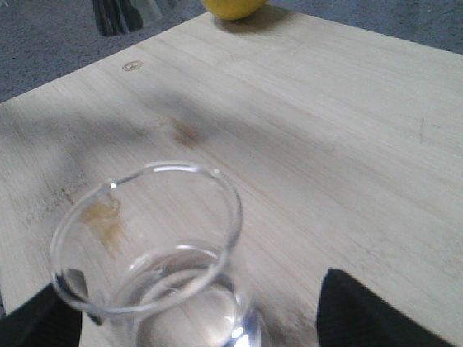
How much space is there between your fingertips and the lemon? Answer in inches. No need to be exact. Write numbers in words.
Eleven inches
